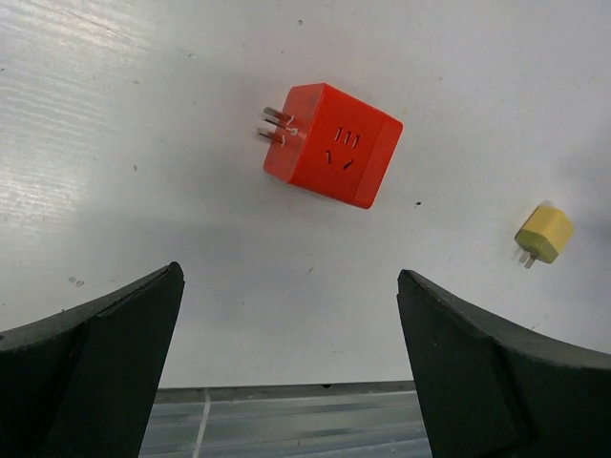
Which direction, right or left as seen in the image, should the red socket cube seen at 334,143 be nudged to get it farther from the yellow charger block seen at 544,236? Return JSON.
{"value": "left"}
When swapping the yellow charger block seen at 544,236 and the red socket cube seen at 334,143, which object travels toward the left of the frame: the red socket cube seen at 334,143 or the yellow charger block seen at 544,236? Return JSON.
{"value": "the yellow charger block"}
